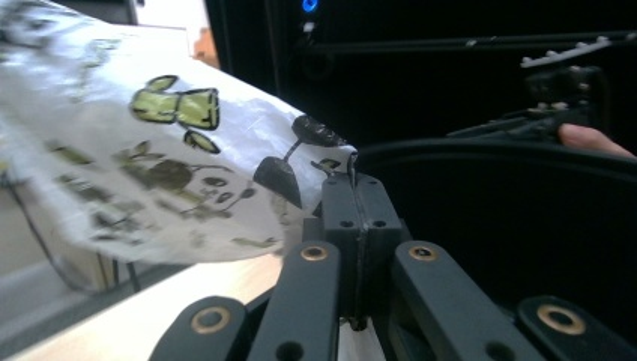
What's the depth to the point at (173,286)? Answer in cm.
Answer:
51.5
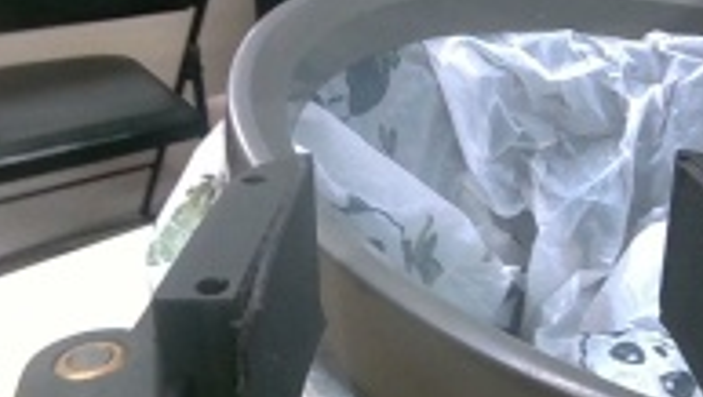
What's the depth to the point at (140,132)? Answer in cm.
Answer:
139.9
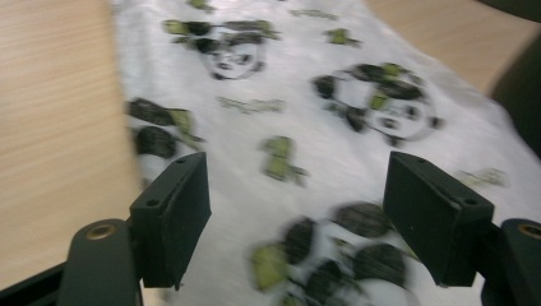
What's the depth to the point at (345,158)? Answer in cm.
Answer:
16.6
